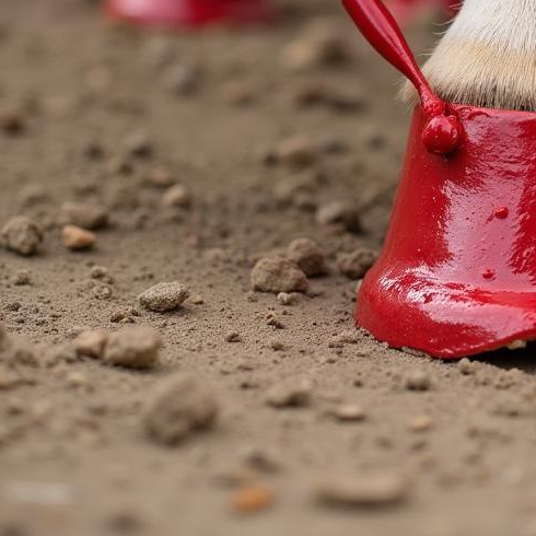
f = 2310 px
<question>Pixel (x=515, y=53) is how far from the camera? Report lengths in millimetres. Number only.</question>
<answer>664</answer>
<question>Camera distance of the small pebble @ (x=363, y=489)? Report lengths in millimetres. Number only.</question>
<answer>558</answer>
<question>What's the z-distance of pixel (x=515, y=261) from the camera? Report lengths in millimetres. Number only.</question>
<answer>654</answer>
<question>Where along the depth axis is pixel (x=498, y=399), counting from the camera? Report lengths in millimetres. Number only.</question>
<answer>623</answer>
